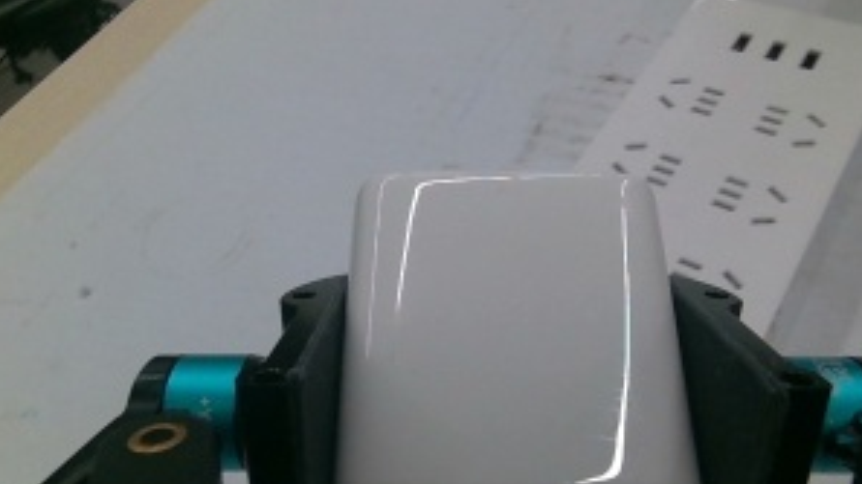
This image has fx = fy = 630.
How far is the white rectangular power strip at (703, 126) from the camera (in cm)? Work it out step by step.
Real size ≈ 8.5 cm
Opposite edges: (631, 92), (833, 187)
Size in the image = √((833 − 631)² + (187 − 92)²) = 223 px
Depth = focal length × real size ÷ size in the image = 630 × 8.5 ÷ 223 = 24.0 cm
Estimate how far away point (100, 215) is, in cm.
30.5
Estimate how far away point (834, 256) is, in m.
0.239
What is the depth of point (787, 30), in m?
0.266
